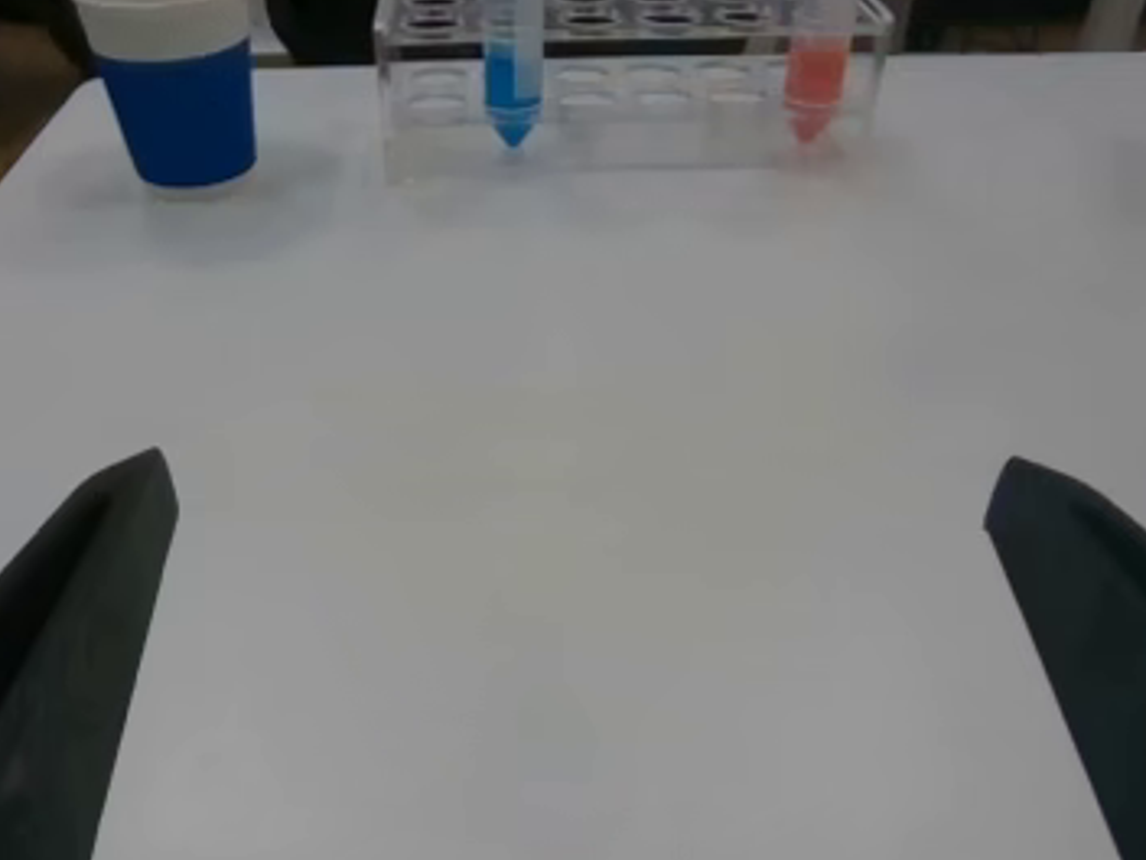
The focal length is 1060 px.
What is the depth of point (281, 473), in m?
0.349
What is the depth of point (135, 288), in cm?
44.0
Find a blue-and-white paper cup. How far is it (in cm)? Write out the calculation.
Location: (161, 8)
Edge pixels: (104, 83), (250, 68)
Size in pixels = √((250 − 104)² + (83 − 68)²) = 147 px
True size ≈ 6.4 cm
Depth = focal length × true size ÷ size in pixels = 1060 × 6.4 ÷ 147 = 46.1 cm
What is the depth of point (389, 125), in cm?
49.7
